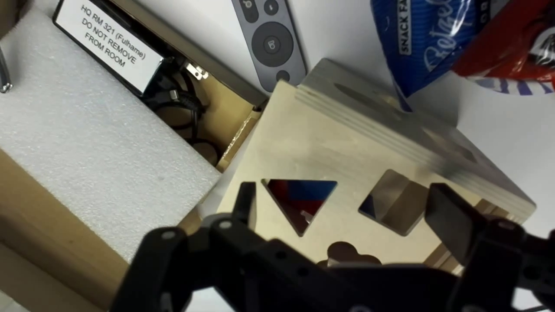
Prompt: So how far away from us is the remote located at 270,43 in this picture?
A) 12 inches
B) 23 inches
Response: A) 12 inches

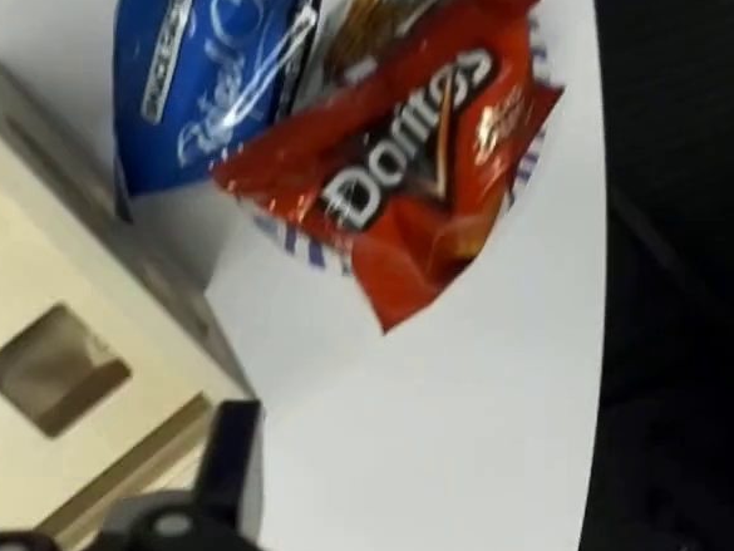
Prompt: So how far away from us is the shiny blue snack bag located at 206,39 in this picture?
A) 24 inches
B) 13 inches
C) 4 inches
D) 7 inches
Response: B) 13 inches

